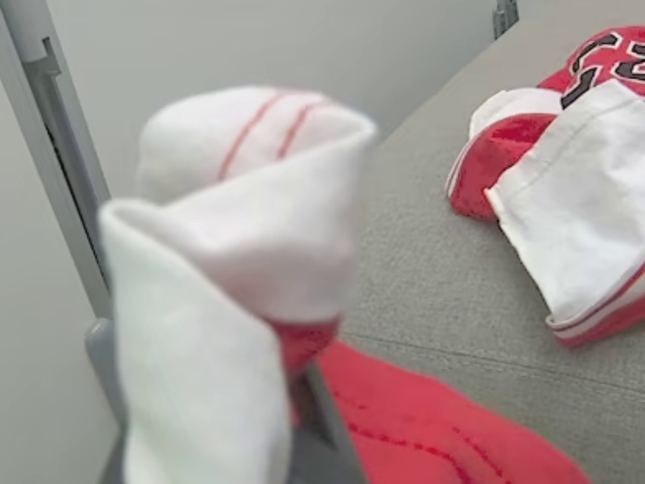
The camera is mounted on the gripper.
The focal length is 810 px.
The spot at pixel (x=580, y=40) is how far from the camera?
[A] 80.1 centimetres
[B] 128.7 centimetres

A

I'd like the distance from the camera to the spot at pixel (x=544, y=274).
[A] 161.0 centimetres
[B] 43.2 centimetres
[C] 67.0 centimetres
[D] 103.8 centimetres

B

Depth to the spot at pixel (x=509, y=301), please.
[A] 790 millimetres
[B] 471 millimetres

B

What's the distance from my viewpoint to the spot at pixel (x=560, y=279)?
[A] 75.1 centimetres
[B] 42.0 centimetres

B

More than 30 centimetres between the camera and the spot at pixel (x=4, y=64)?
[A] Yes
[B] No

A

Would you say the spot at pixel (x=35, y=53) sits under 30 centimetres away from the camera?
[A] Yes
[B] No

B

